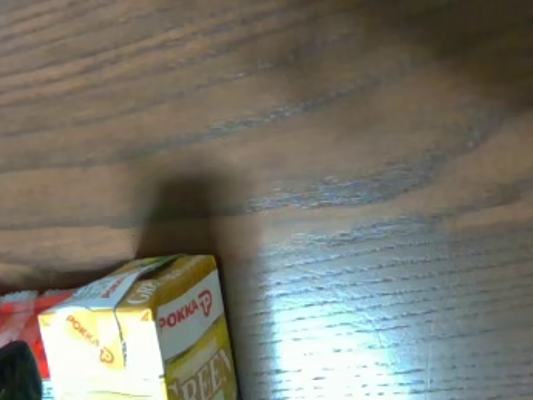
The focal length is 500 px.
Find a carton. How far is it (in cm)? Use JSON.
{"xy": [136, 343], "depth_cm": 14.1}
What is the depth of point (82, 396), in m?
0.148
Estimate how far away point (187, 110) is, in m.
0.185
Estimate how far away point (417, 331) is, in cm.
17.5
